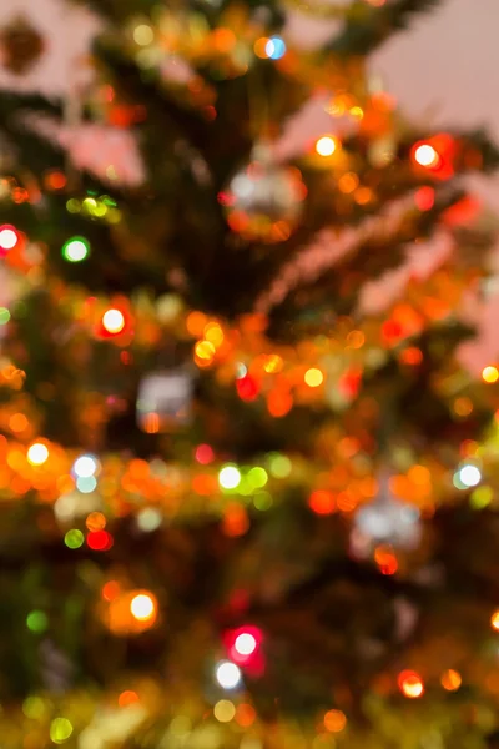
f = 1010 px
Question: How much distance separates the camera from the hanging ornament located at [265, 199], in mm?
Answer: 791 millimetres

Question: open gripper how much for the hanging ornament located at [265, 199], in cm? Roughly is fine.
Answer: 7 centimetres

